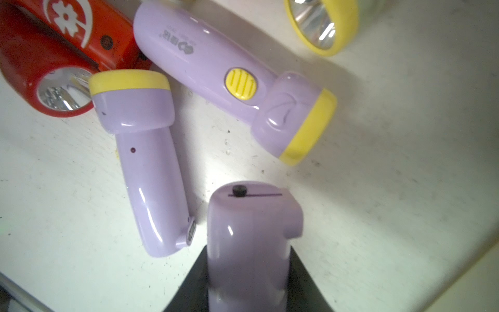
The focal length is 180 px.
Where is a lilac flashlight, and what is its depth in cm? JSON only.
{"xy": [251, 224], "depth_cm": 6.4}
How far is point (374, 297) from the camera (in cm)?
14.2
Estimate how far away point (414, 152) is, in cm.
11.9
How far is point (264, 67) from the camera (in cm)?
9.5
